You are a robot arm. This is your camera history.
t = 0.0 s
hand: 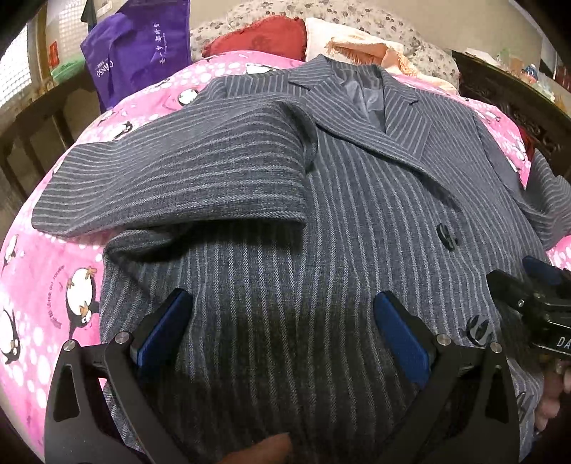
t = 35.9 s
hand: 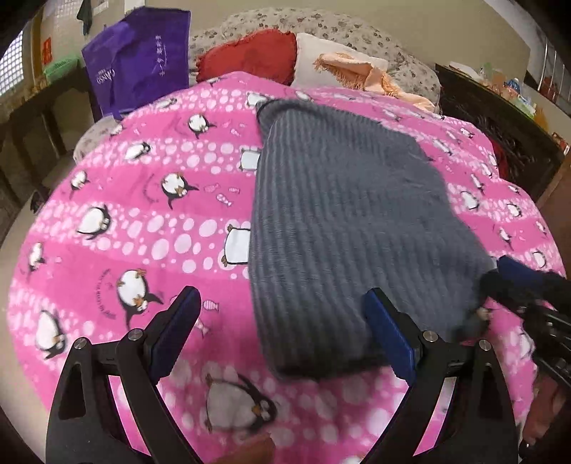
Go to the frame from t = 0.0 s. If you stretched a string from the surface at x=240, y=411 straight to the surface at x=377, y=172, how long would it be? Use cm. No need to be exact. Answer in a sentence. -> The 3D distance between the surface at x=240, y=411 and the surface at x=377, y=172 comes to 17cm.
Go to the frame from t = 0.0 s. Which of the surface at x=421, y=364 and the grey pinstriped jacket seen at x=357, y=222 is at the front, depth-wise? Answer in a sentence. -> Of the two, the surface at x=421, y=364 and the grey pinstriped jacket seen at x=357, y=222, the one nearest the camera is the surface at x=421, y=364.
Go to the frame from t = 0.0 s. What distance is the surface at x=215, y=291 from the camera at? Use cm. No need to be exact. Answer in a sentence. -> In camera coordinates, the surface at x=215, y=291 has a depth of 10cm.
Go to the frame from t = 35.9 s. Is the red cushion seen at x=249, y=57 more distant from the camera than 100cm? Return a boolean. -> false
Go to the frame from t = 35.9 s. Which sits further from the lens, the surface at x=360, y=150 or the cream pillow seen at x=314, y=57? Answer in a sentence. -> Between the cream pillow seen at x=314, y=57 and the surface at x=360, y=150, the greater distance from the camera belongs to the cream pillow seen at x=314, y=57.
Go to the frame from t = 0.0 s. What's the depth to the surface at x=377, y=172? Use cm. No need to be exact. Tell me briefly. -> The surface at x=377, y=172 lies at roughly 15cm from the camera.
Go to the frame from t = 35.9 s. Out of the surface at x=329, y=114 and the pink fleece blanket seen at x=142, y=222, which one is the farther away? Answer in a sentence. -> From the camera's viewpoint, the farther of the surface at x=329, y=114 and the pink fleece blanket seen at x=142, y=222 is the surface at x=329, y=114.
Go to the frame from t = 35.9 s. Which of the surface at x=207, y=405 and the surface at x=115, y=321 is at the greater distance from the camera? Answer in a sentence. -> Checking the surface at x=207, y=405 against the surface at x=115, y=321, the farther from the camera turns out to be the surface at x=115, y=321.
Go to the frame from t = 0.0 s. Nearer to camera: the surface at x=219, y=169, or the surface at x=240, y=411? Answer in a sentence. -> Of the two, the surface at x=219, y=169 and the surface at x=240, y=411, the one nearest the camera is the surface at x=240, y=411.
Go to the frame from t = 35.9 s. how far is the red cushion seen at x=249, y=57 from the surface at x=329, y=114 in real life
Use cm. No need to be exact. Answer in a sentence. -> From the surface at x=329, y=114 to the red cushion seen at x=249, y=57 it is 68cm.
